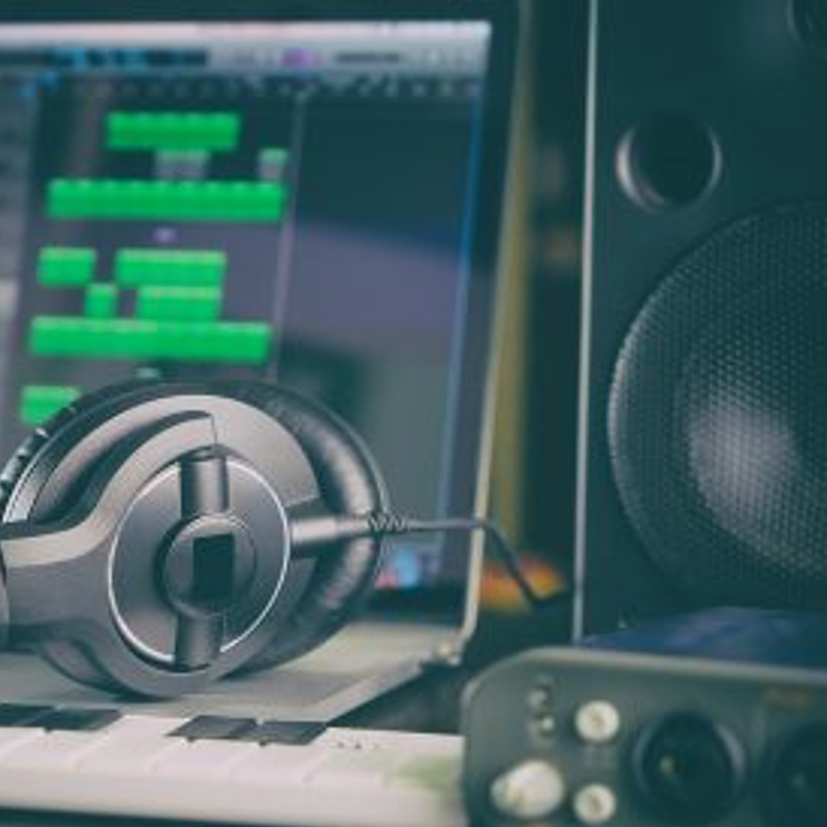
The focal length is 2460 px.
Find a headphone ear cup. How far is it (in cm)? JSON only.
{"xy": [294, 421], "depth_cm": 64.3}
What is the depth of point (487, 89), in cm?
78.7
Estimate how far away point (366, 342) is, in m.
0.784
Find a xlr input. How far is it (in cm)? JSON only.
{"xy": [819, 783], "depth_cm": 48.2}
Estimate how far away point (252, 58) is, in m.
0.813
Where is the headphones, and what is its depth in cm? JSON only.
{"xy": [89, 556], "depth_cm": 58.1}
